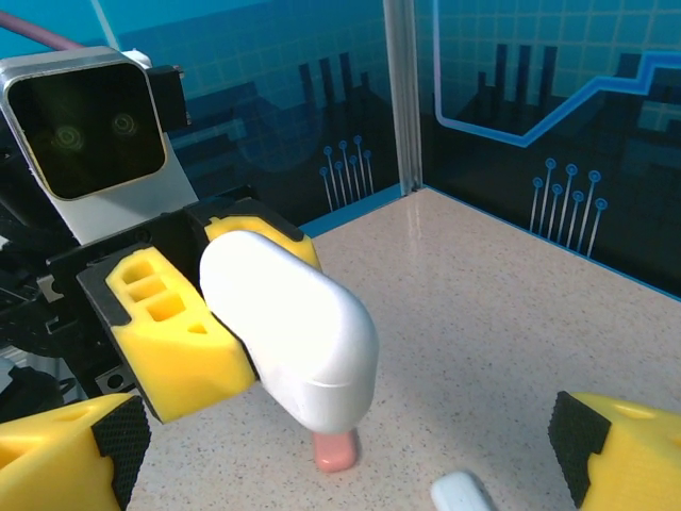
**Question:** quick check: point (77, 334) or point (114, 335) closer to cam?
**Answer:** point (114, 335)

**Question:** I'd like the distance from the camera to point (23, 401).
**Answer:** 40.0 centimeters

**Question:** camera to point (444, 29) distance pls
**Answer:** 74.1 centimeters

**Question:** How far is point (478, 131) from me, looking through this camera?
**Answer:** 77.1 centimeters

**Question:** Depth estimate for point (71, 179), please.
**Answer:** 14.0 centimeters

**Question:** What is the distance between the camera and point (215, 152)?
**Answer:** 74.1 centimeters

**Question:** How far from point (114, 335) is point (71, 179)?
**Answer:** 6.1 centimeters

